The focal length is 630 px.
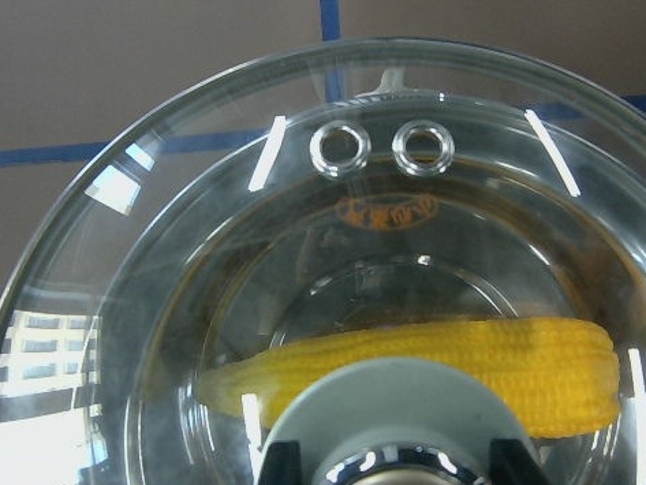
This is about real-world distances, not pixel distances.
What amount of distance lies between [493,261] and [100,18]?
0.260 meters

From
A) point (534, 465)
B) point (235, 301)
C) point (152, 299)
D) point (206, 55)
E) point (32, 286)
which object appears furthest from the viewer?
point (206, 55)

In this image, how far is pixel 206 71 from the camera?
1.177 feet

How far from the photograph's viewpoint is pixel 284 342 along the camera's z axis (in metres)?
0.275

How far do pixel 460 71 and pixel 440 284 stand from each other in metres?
0.101

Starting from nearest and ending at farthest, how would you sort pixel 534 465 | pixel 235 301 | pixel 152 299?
1. pixel 534 465
2. pixel 152 299
3. pixel 235 301

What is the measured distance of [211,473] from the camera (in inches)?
9.99

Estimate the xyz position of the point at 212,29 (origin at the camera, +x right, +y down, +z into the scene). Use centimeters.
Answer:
(-6.2, -12.0, 35.9)

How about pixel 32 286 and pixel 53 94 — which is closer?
pixel 32 286

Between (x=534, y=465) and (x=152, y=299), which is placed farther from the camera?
(x=152, y=299)

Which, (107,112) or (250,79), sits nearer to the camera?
(250,79)

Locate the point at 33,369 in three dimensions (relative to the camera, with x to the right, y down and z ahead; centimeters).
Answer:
(-9.3, 4.1, 20.8)

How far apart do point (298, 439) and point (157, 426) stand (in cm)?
11.2

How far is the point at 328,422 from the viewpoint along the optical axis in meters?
0.149

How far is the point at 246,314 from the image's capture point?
26.5 cm

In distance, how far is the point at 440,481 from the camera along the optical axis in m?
0.129

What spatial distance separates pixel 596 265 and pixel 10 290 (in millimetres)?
204

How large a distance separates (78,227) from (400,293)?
134 millimetres

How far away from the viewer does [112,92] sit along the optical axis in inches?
14.27

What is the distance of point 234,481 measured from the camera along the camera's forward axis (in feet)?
0.847

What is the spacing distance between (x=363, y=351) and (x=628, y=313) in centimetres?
10.5

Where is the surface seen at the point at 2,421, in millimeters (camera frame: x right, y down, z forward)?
(-100, 56, 201)

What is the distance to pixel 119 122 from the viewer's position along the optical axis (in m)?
0.362
